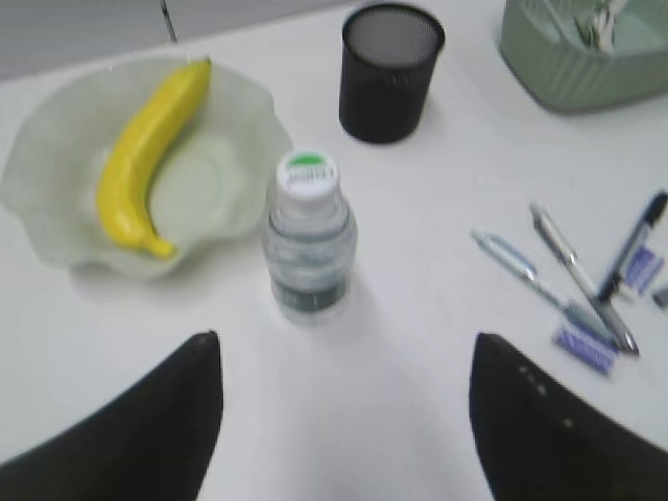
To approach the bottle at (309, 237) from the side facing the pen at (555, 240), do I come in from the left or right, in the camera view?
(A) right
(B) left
A
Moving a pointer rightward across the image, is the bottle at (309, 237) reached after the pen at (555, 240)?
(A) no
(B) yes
A
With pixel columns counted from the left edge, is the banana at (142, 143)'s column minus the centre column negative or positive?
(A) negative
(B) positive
A
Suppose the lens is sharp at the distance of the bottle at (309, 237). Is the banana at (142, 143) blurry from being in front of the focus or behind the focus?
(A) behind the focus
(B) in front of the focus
A
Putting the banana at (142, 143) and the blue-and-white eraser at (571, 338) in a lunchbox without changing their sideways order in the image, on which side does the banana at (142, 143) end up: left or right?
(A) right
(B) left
B
